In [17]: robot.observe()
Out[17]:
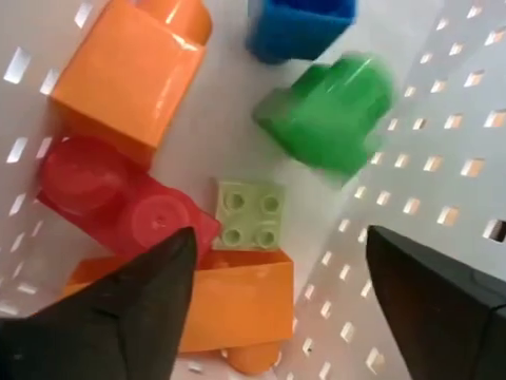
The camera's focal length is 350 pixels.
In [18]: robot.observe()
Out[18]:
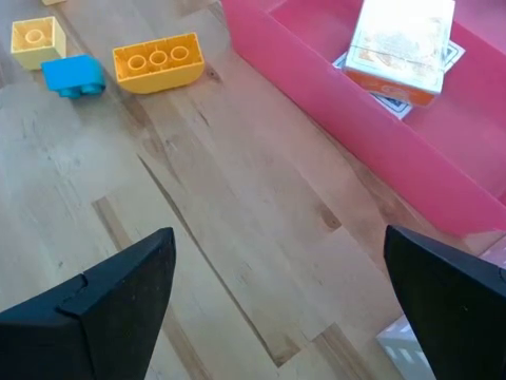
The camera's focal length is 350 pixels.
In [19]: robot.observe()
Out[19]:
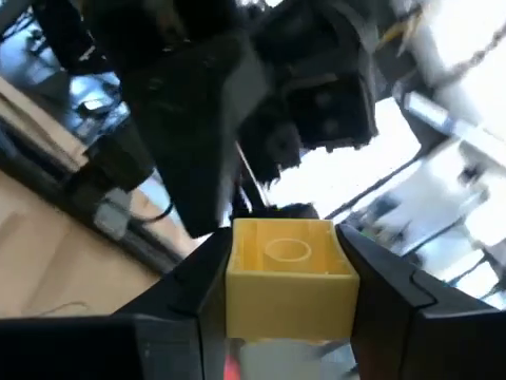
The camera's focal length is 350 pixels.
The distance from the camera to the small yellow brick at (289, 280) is 3in.
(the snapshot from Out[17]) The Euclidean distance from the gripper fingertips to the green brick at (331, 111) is 2in.
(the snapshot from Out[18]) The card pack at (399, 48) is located 8in from the end effector's fingertips.
